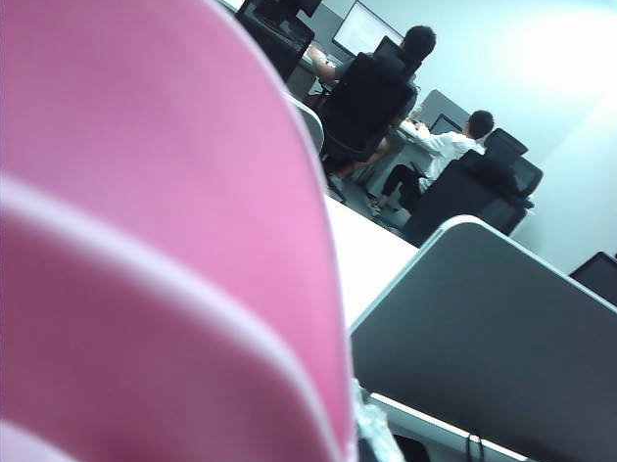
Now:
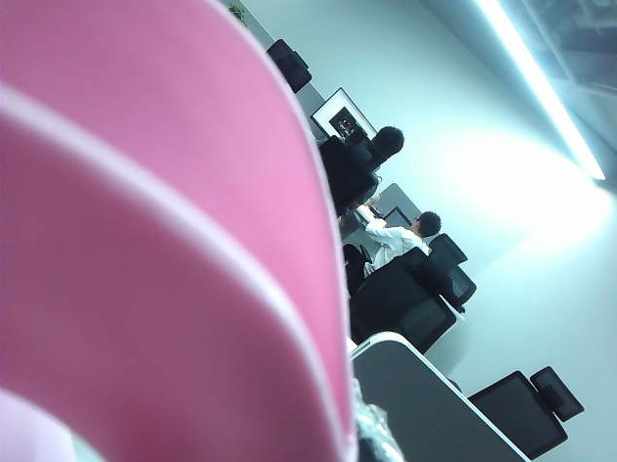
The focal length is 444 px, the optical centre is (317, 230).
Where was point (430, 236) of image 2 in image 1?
[483, 135]
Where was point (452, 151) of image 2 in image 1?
[491, 37]
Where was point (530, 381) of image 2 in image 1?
[616, 259]
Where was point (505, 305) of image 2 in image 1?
[577, 190]
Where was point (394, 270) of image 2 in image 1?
[451, 176]
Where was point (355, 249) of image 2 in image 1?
[407, 168]
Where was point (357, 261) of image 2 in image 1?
[411, 179]
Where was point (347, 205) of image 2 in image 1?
[388, 123]
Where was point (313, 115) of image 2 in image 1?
[334, 38]
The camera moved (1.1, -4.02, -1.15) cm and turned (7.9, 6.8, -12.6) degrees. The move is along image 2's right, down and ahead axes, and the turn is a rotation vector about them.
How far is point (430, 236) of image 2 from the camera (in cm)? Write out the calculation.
Match in image 1: (483, 135)
Lens distortion: small
Corrected for the turn = (483, 135) rotated by (-7.9, -6.8, 12.6) degrees = (433, 230)
Disparity in y = 230 - 236 = -6 px, too small to triangulate
Estimated depth ≈ 302.6 cm
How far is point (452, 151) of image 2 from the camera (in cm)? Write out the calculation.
Match in image 1: (491, 37)
Lens distortion: small
Corrected for the turn = (491, 37) rotated by (-7.9, -6.8, 12.6) degrees = (455, 145)
Disparity in y = 145 - 151 = -6 px, too small to triangulate
Estimated depth ≈ 345.6 cm
